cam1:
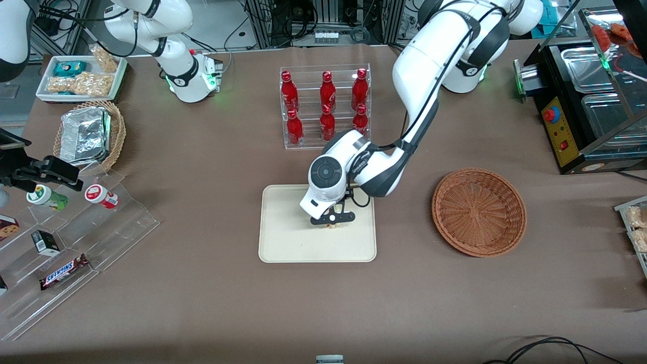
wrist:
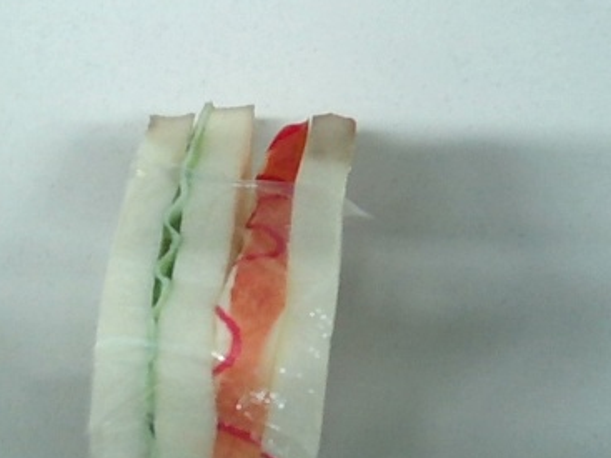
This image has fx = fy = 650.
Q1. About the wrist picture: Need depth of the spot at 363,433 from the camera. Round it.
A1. Depth: 0.22 metres.

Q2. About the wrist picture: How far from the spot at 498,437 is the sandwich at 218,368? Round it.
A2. Straight line: 0.14 metres.

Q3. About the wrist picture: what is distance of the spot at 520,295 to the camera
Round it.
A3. Looks like 0.21 metres.

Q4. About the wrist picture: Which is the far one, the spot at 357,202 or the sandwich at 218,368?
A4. The spot at 357,202, by depth.

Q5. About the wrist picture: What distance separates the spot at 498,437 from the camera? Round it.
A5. Depth: 0.22 metres.

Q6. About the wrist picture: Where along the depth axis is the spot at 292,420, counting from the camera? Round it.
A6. It's about 0.11 metres away.

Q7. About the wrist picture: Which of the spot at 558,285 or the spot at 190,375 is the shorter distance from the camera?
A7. the spot at 190,375

